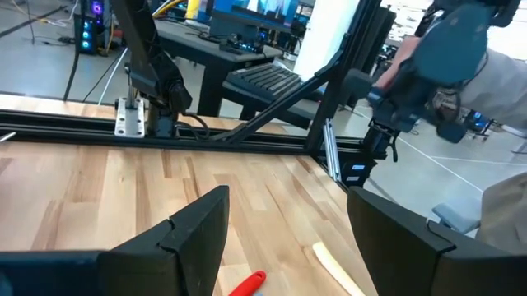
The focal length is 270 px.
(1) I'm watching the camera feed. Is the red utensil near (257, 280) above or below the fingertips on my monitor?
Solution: below
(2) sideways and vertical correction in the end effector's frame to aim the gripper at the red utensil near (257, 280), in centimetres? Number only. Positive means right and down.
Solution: -2.1, 19.7
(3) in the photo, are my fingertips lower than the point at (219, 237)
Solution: no
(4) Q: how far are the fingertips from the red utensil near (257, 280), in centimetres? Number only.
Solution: 24.6
